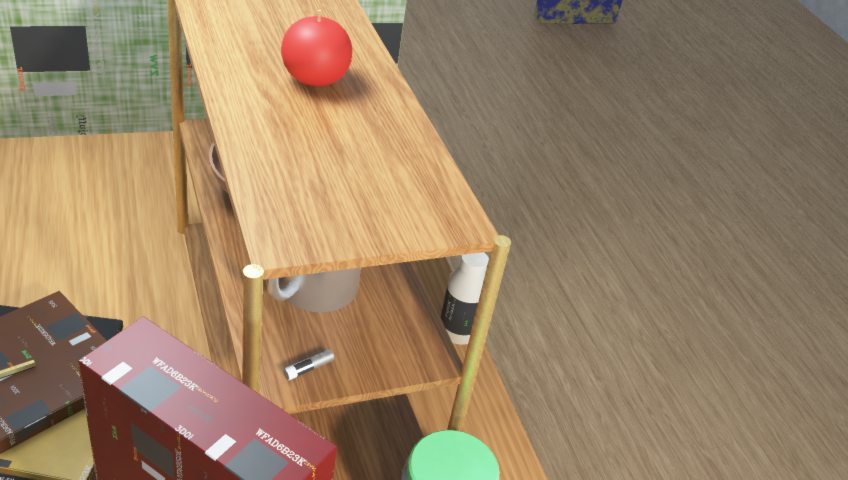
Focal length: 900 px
Checking point (56, 340) against point (288, 264), the farther from the camera turns out to be point (56, 340).
The camera sees the bottle at (463, 296) at a depth of 0.98 m.
From the viewpoint of this photo, the battery at (308, 364) is 0.75 m away.
The estimated distance from the battery at (308, 364) to the bottle at (463, 296) is 0.28 m.
Looking through the camera, point (795, 35) is about 3.47 m away.
